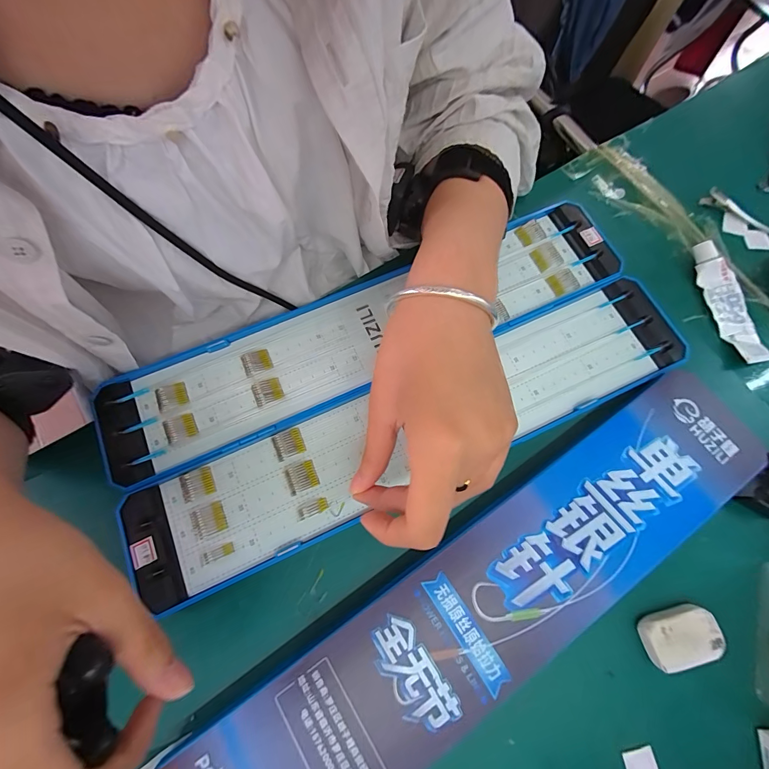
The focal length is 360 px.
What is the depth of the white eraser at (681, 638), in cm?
23.7
